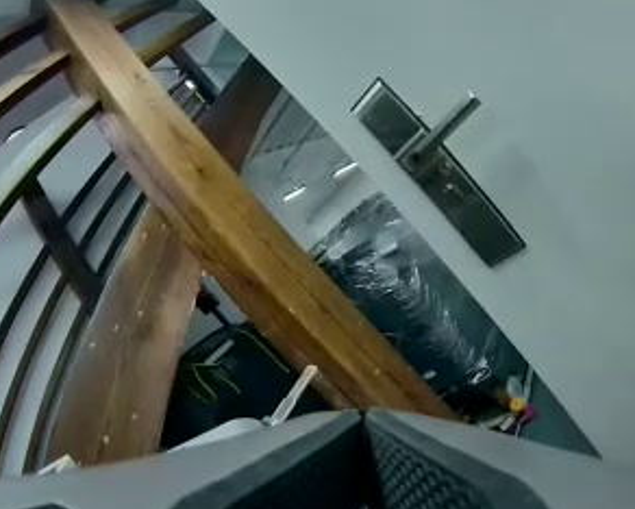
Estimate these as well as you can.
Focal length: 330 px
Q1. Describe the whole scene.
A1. The view is strongly tilted and shows a pale door with a metal lever handle beside a dark, shiny area. Curved and straight brown beams or slats fill the left side, with a black item behind them. Parts of the gripper show along the bottom edge.

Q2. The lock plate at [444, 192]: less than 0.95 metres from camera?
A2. yes

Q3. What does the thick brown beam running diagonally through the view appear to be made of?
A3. It appears to be made of wood.

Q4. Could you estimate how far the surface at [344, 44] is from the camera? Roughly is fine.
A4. 0.47 metres

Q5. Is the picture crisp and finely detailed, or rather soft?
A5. It is rather soft, with fine details smeared and low in sharpness.

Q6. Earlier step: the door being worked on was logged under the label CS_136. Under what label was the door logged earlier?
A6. The door was logged under the label CS_136.

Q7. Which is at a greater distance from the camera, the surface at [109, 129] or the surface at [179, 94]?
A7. the surface at [179, 94]

